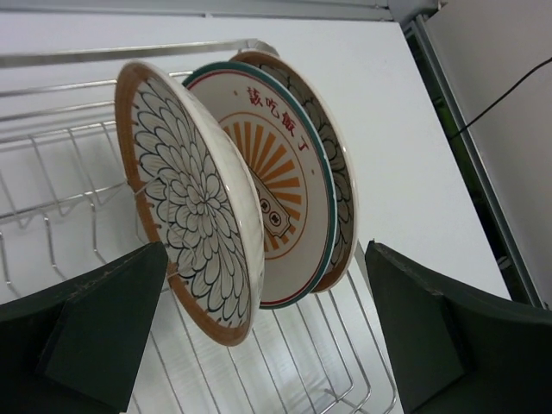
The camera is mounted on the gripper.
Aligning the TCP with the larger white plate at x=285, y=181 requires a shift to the right.
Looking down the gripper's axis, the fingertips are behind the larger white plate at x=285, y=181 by 3.8 inches.
